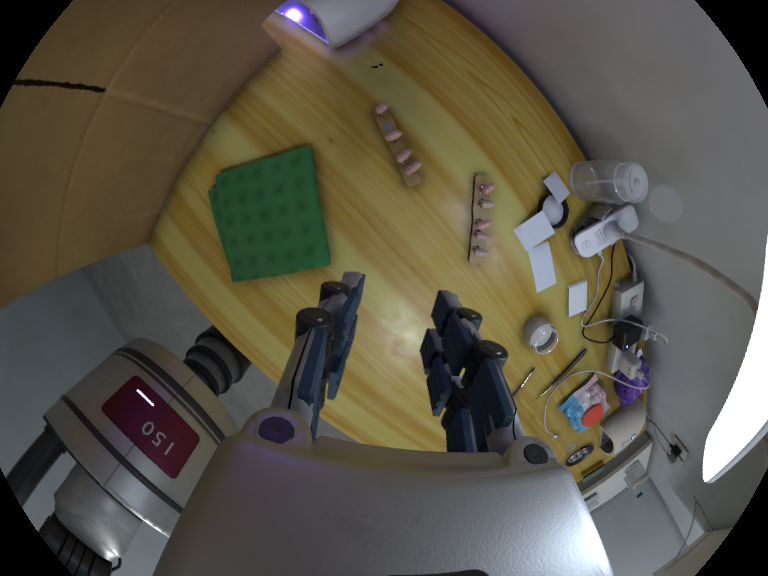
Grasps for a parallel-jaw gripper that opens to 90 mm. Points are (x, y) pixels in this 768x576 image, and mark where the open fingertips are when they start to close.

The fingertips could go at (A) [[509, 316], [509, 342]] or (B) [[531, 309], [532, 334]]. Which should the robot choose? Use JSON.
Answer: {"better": "B", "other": "misses"}

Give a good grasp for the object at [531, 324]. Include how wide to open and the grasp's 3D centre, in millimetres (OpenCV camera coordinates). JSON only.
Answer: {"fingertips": [[515, 345], [547, 305]], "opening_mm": 80, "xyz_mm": [224, 58, 340]}

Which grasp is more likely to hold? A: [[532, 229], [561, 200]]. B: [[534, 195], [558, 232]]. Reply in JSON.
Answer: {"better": "B", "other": "too_narrow"}

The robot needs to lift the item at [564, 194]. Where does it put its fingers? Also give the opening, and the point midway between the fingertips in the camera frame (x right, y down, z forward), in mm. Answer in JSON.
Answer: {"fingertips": [[531, 200], [565, 228]], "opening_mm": 71, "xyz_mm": [225, -99, 286]}

